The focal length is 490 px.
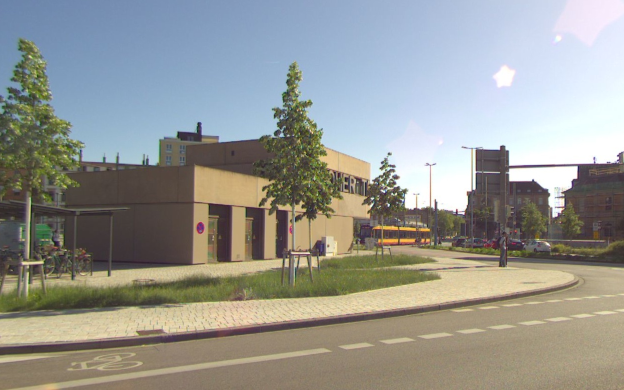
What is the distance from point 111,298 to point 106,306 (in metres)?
1.02

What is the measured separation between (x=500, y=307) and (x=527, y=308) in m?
0.52

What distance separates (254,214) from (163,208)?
18.3 feet

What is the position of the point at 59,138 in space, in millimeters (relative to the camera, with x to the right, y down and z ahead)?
(-5835, -1239, 11990)

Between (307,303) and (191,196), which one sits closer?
(307,303)

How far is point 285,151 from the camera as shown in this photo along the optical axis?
1331 centimetres

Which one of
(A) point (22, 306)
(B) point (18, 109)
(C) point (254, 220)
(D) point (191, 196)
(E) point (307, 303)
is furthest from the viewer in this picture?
(C) point (254, 220)

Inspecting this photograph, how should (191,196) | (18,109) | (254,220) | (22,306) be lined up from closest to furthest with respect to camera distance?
(22,306) → (18,109) → (191,196) → (254,220)

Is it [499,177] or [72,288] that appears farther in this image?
[499,177]

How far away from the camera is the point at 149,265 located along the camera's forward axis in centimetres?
2172

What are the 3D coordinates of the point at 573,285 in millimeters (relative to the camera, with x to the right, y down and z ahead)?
(7476, 2480, 13441)

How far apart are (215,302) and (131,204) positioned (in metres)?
16.9

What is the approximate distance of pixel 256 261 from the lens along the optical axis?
964 inches

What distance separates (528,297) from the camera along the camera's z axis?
35.5 feet

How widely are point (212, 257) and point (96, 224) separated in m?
6.61

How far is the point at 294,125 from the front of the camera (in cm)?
1407

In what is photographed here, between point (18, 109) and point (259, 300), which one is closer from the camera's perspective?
point (259, 300)

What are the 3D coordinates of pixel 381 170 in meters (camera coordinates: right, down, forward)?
(3.83, -1.30, 26.73)

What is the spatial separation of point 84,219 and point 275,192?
17.5 m

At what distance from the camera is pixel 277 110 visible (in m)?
14.0

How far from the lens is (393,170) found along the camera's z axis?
26674 millimetres

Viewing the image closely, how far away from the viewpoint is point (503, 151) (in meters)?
26.1

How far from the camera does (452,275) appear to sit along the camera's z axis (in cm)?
1690
